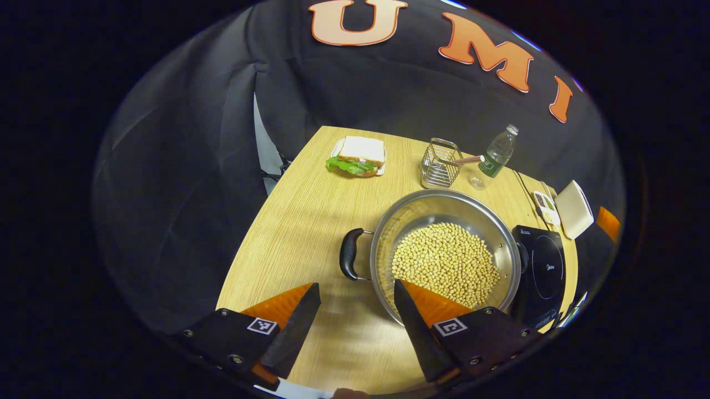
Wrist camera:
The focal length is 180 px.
1. Estimate how far from the lens the spot at column 486, row 277 is.
10 inches.
2. At which pixel can you see the desk, and how far away, in inches? If it isn't there, say "none".
column 299, row 221, 14 inches
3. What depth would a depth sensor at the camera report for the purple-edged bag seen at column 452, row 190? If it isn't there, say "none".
none
4. What's the distance to the spot at column 338, row 260 from the camera position?
12 inches.
